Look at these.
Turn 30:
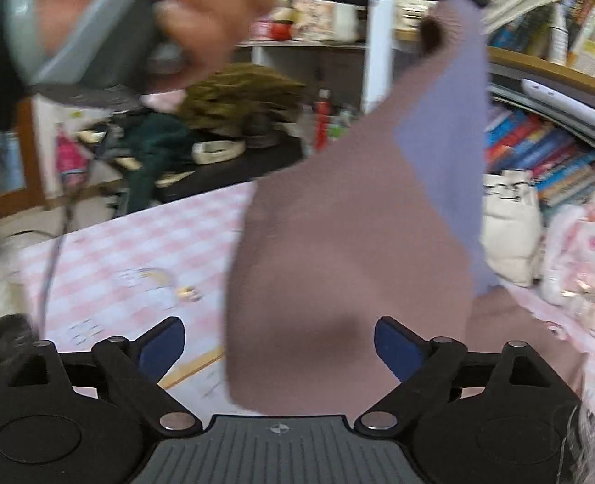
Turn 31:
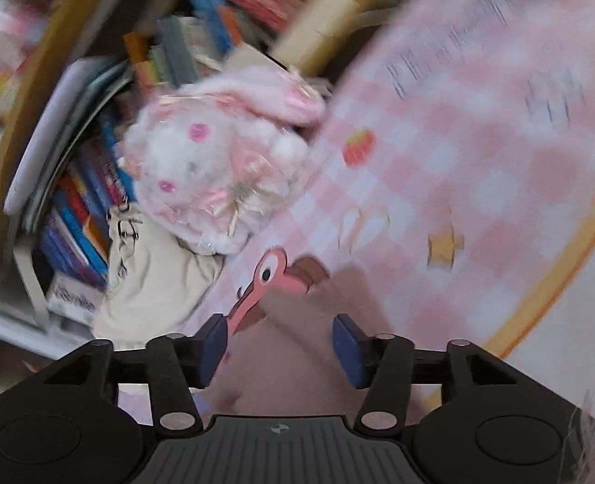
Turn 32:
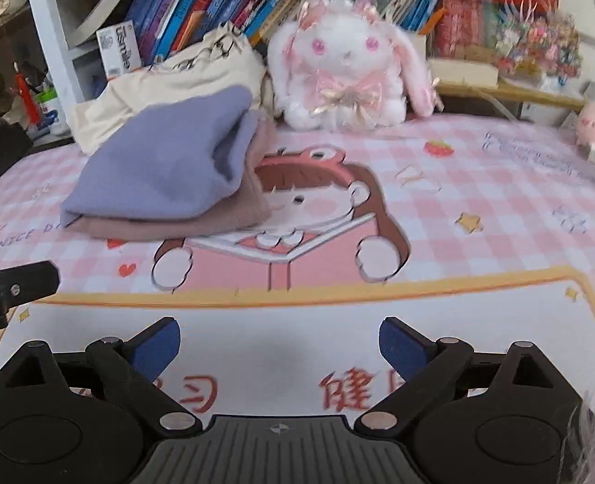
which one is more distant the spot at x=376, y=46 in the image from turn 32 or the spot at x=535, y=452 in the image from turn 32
The spot at x=376, y=46 in the image from turn 32.
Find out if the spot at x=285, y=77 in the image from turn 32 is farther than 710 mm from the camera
No.
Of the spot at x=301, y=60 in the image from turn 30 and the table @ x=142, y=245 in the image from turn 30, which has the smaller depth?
It's the table @ x=142, y=245 in the image from turn 30.
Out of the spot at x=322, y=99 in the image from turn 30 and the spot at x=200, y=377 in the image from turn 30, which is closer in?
The spot at x=200, y=377 in the image from turn 30 sits closer.
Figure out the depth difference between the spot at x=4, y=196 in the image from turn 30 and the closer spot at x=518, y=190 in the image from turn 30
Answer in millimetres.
1174 mm more distance.
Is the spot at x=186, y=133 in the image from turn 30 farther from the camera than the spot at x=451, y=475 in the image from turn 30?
Yes.
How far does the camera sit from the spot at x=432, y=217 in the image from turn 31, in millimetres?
Somewhere near 195 mm.
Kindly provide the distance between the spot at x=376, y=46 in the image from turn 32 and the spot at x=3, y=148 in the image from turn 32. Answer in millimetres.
Best guess: 696 mm.
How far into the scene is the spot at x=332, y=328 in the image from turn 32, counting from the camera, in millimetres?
It's roughly 209 mm from the lens.
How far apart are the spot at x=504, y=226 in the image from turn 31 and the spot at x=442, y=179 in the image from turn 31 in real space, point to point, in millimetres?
Straight line: 56 mm.
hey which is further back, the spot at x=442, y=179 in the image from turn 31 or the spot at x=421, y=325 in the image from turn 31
The farther one is the spot at x=442, y=179 in the image from turn 31.
